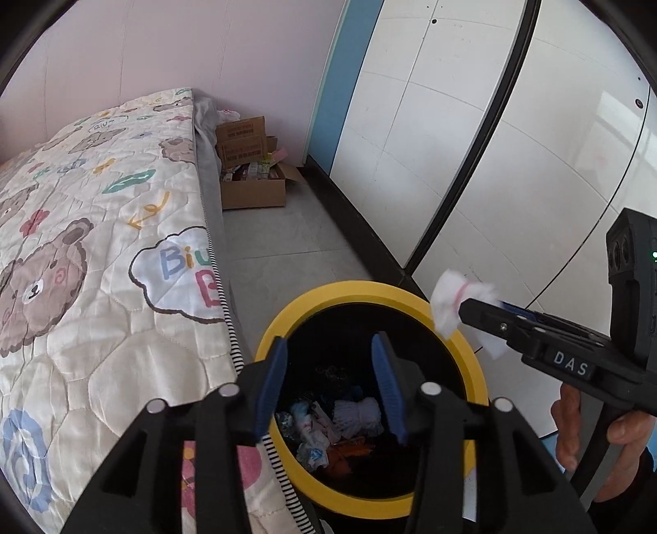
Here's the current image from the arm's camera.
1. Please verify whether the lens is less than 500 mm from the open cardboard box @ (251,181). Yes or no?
No
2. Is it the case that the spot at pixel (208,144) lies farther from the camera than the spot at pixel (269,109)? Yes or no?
No
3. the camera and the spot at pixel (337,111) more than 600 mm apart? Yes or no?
Yes
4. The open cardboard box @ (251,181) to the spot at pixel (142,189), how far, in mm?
1004 mm
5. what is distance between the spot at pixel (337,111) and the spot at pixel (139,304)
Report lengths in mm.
1337 mm
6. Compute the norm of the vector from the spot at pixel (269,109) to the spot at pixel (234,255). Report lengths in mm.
941 mm
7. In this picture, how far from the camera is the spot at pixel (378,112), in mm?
871 mm
